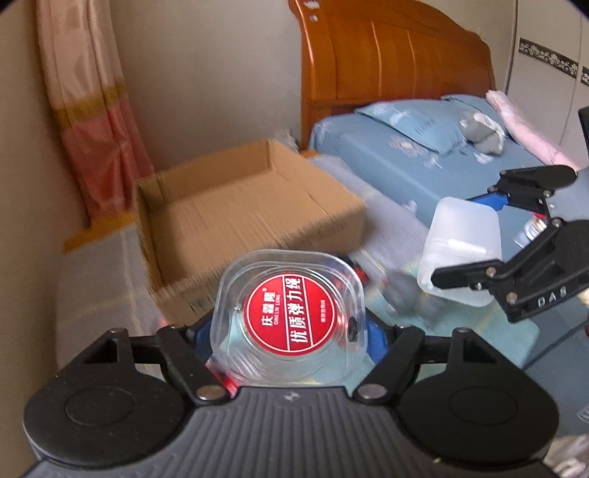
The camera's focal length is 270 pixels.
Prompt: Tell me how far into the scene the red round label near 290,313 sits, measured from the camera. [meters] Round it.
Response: About 0.12 metres

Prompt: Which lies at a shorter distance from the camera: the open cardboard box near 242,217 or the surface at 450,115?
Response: The open cardboard box near 242,217

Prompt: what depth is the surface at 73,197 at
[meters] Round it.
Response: About 0.60 metres

